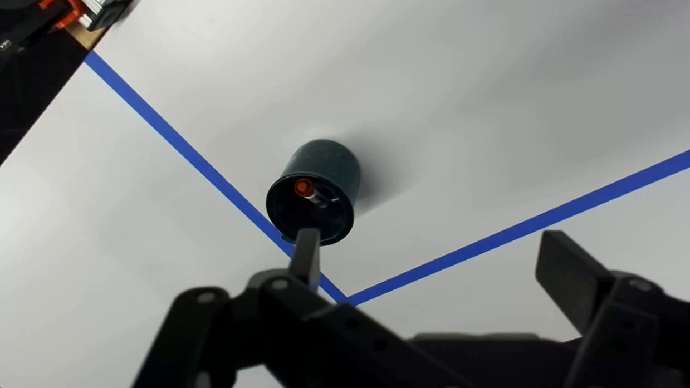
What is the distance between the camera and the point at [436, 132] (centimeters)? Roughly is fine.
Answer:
About 49 centimeters
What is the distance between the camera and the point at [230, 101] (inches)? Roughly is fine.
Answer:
About 20 inches
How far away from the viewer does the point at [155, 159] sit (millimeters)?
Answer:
About 593 millimeters
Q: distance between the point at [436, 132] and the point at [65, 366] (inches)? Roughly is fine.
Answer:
About 42 inches
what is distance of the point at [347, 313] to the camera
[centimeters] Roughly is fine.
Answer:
About 9 centimeters
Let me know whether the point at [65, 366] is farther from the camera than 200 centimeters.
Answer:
No
